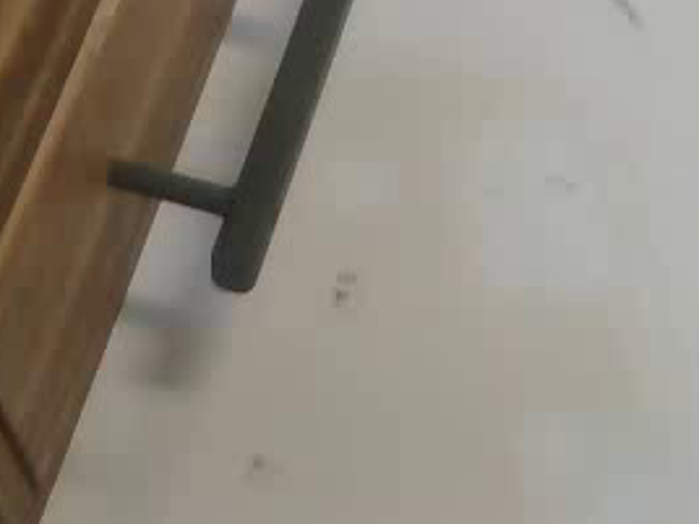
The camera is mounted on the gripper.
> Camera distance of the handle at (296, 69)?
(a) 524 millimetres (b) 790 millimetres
(a)
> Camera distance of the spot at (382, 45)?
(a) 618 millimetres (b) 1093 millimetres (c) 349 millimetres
(a)
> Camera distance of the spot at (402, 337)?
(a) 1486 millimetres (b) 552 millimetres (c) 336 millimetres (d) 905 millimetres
(b)
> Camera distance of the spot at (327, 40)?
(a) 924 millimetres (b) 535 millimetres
(b)
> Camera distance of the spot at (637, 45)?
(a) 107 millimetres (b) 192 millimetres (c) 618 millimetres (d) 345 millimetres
(c)
